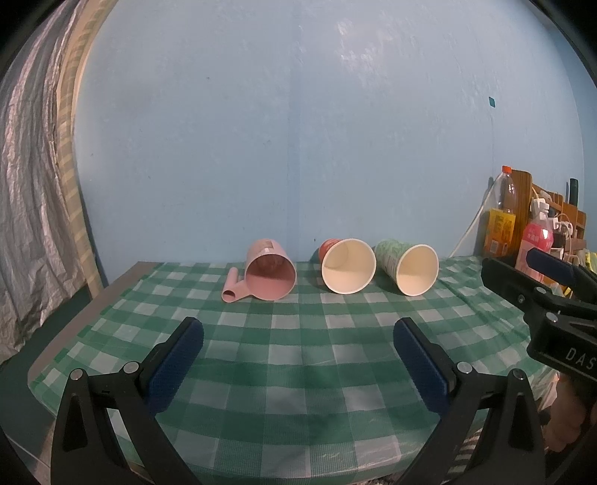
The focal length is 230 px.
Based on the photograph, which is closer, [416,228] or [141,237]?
[141,237]

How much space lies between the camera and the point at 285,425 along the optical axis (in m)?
0.14

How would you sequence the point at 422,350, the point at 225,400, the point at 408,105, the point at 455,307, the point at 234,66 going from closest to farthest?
the point at 422,350 → the point at 225,400 → the point at 455,307 → the point at 234,66 → the point at 408,105

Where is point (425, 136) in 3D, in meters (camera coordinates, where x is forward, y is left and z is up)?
(0.401, -0.282, 0.252)

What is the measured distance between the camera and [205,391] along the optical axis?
6.59 inches

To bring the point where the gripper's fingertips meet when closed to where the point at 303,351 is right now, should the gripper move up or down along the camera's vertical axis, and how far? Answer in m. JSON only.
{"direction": "down", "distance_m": 0.073}

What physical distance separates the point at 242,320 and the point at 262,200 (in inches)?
9.23

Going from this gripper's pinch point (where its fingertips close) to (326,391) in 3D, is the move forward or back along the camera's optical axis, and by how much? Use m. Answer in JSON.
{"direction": "forward", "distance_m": 0.047}

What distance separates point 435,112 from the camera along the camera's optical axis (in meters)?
0.38

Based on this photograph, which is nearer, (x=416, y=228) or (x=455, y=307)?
(x=455, y=307)

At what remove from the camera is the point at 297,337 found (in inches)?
9.86

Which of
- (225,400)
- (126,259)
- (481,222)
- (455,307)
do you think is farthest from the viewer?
(481,222)

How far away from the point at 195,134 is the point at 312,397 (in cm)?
45.3

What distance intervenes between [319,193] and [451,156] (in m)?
0.34

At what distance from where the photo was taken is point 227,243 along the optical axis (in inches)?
17.51

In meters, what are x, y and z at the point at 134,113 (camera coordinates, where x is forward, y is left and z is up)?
(0.328, 0.345, 0.293)

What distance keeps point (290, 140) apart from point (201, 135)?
0.17 meters

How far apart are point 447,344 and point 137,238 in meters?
0.59

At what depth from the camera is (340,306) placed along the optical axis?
317 millimetres

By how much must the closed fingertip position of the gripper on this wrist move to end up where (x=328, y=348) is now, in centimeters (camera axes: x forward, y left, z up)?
(10.4, -3.4, -7.1)

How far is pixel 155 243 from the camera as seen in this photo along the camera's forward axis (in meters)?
0.43

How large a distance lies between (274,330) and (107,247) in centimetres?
47.2

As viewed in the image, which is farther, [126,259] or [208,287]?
[126,259]

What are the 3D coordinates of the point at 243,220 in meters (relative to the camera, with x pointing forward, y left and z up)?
(0.433, 0.103, 0.060)

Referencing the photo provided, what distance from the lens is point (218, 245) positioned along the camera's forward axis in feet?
1.46

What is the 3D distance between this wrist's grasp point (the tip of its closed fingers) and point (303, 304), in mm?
194

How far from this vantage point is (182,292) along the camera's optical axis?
33.3 cm
